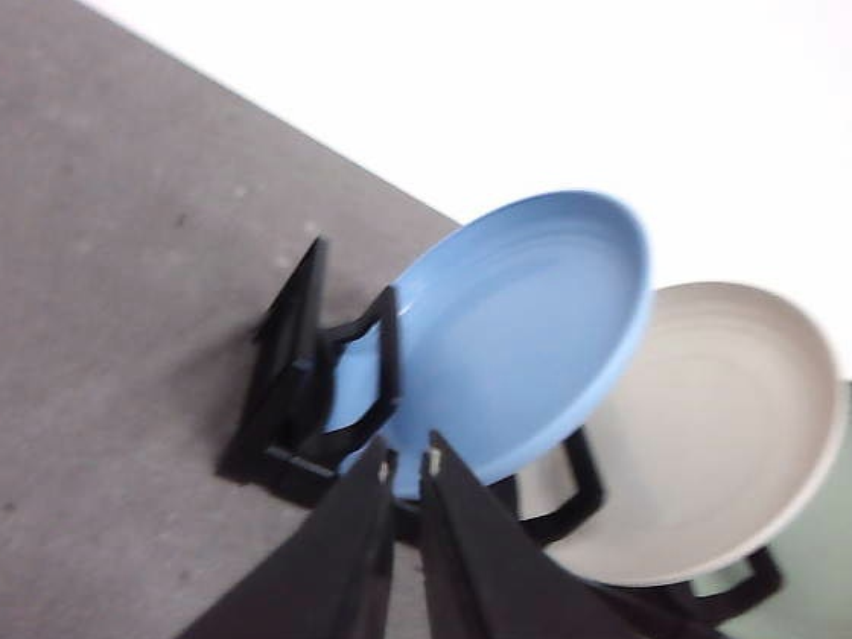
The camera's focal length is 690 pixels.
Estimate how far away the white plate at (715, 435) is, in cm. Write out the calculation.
Actual span ≈ 18.3 cm
Edges: (633, 585), (786, 301)
Apparent span = √((786 − 633)² + (585 − 301)²) = 323 px
Depth = focal length × actual span ÷ apparent span = 690 × 18.3 ÷ 323 = 39.1 cm
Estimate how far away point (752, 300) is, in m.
0.418
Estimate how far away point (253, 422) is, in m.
0.323
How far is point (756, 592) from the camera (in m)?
0.419
